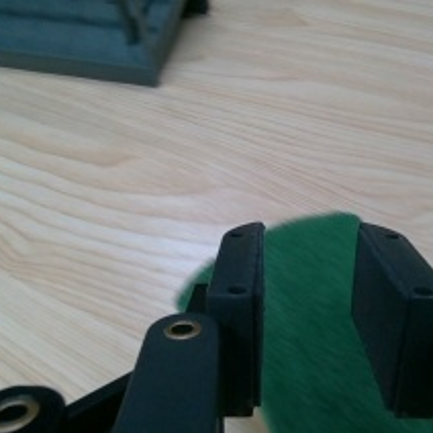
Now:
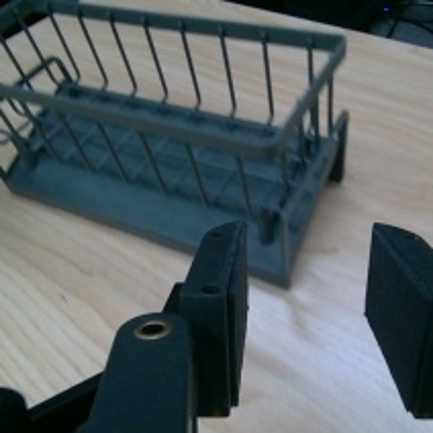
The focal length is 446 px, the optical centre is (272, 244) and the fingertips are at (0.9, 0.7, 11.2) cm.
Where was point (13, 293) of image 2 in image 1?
out of view
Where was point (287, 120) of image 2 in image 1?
out of view
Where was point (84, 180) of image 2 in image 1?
out of view
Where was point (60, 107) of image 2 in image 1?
out of view
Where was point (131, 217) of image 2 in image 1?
[1, 44]
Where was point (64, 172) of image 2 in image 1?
out of view
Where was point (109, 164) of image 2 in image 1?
out of view
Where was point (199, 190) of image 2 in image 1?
[64, 11]
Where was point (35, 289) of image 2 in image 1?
out of view
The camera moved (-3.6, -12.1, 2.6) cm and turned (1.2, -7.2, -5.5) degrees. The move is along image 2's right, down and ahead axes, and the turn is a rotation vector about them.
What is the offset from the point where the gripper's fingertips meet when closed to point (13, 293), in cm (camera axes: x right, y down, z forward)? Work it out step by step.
Match in image 1: out of view, so can't triangulate
Depth: about 27.3 cm
Right of the camera: about -16.1 cm
Down from the camera: about 3.0 cm
Offset = (right, down, depth) - fingertips = (-16.1, 3.0, 27.3) - (0.9, 0.7, 11.2) = (-17.0, 2.3, 16.1) cm
Between the fingers? no
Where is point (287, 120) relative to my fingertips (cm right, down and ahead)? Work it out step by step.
Match in image 1: out of view, so can't triangulate
Depth: about 19.9 cm
Right of the camera = (x - centre x) * depth / focal length = (287 - 272) * 19.9 / 446 = 0.7 cm
Down from the camera = (y - centre y) * depth / focal length = (120 - 244) * 19.9 / 446 = -5.5 cm
Offset = (right, down, depth) - fingertips = (0.7, -5.5, 19.9) - (0.9, 0.7, 11.2) = (-0.2, -6.2, 8.7) cm
Between the fingers? no
